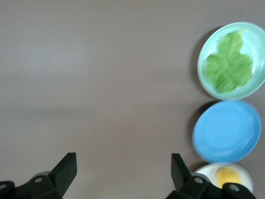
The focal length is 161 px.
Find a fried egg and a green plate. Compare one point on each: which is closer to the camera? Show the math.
Fried egg: pixel (228, 175), depth ~ 48.4 cm
Green plate: pixel (203, 79), depth ~ 43.7 cm
Depths: 43.7 < 48.4
Closer: green plate
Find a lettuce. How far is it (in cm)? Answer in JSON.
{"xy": [229, 67], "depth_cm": 43.4}
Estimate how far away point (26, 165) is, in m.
0.505
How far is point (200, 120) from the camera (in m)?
0.462
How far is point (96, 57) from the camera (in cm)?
43.4
